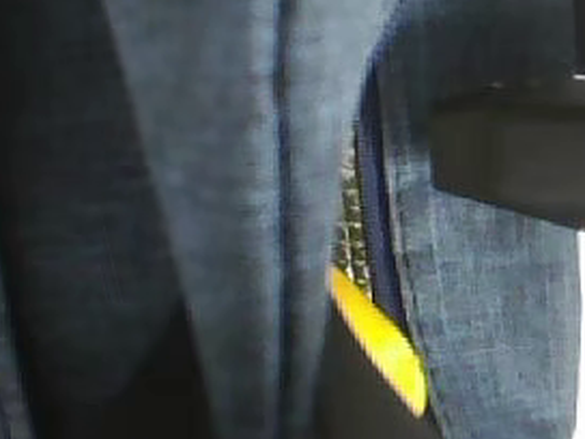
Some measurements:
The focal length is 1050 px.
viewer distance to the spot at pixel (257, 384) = 89 millimeters
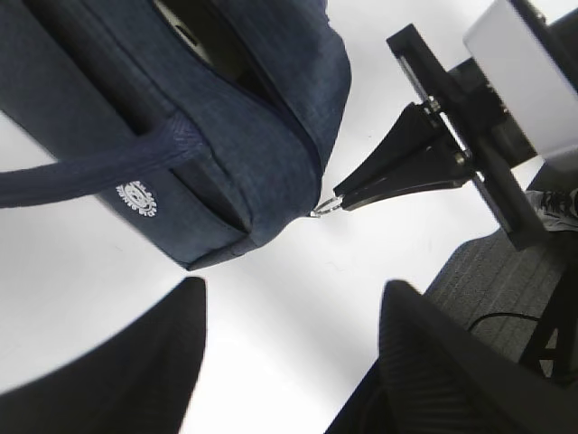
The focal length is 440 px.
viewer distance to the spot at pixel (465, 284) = 1335 millimeters
